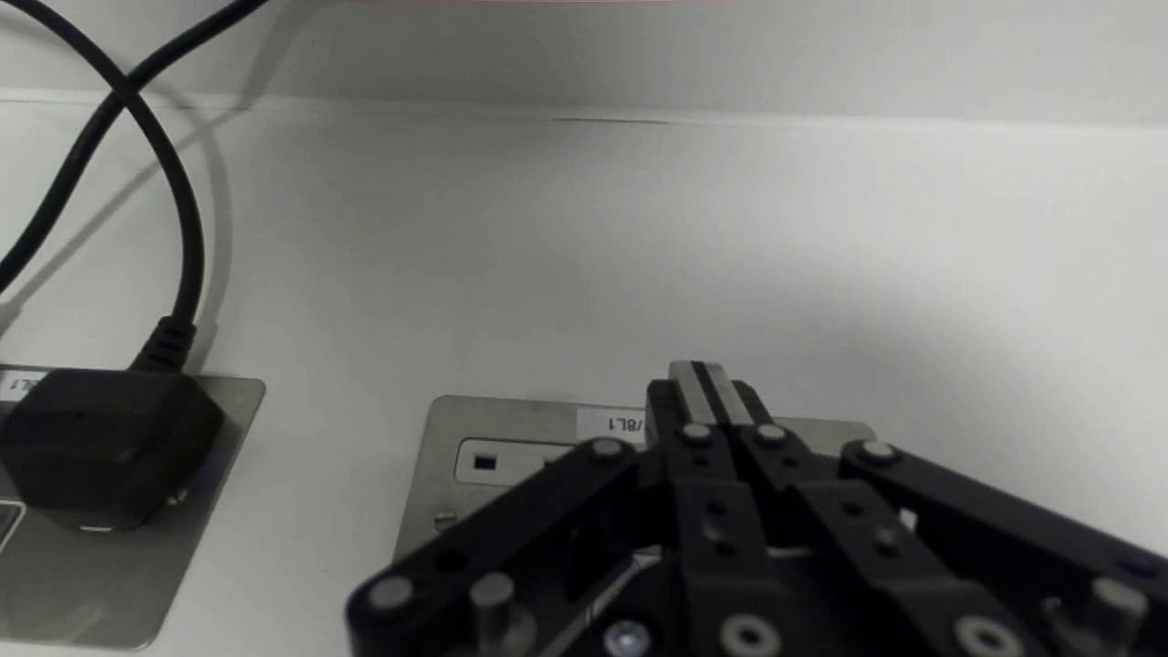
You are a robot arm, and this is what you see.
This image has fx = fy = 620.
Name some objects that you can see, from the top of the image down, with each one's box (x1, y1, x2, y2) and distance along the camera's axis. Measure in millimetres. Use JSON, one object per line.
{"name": "black power plug", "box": [0, 370, 224, 530], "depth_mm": 177}
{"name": "metal wall socket", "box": [455, 439, 571, 487], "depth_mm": 199}

